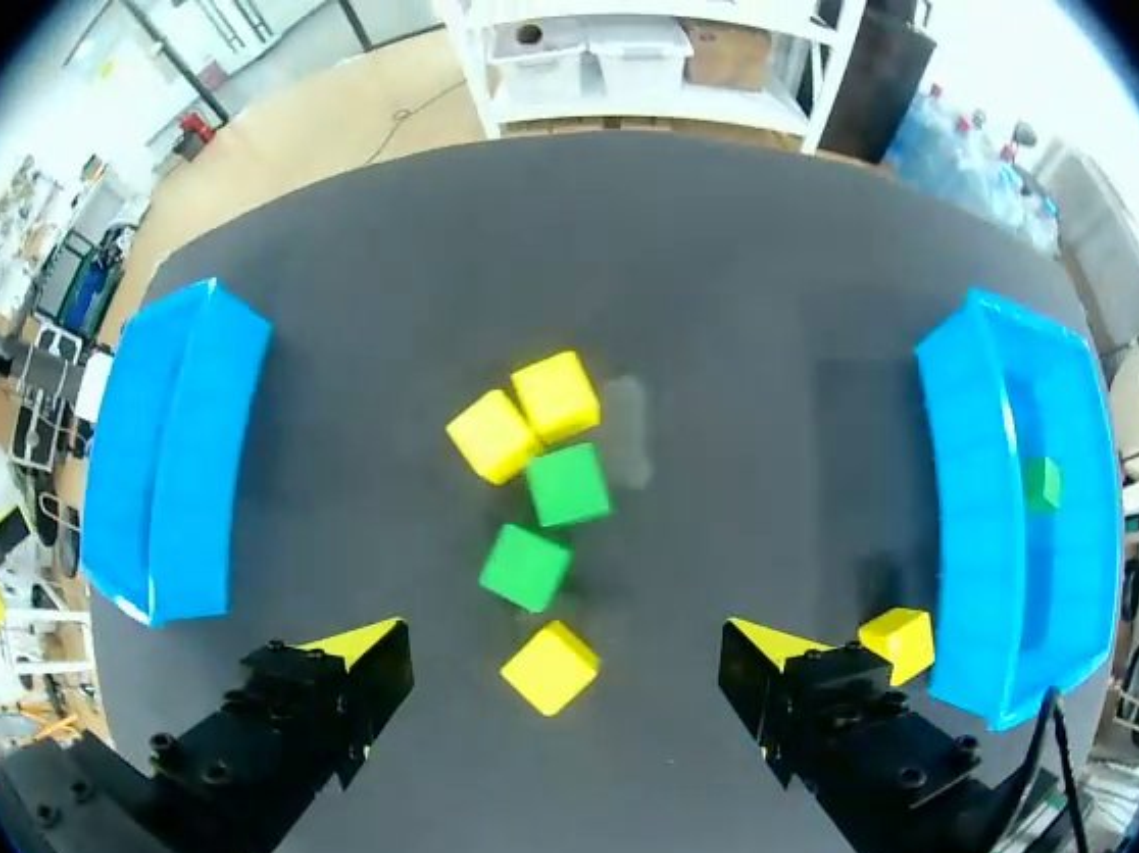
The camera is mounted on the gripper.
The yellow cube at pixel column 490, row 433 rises 2.9 centimetres from the work surface.
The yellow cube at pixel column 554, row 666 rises 3.3 centimetres from the work surface.
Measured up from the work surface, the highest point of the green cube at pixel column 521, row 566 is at 3.1 centimetres.
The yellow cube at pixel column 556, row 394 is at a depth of 18.7 centimetres.
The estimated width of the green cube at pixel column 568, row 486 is 3.0 centimetres.
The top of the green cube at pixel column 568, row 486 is 2.9 centimetres above the work surface.
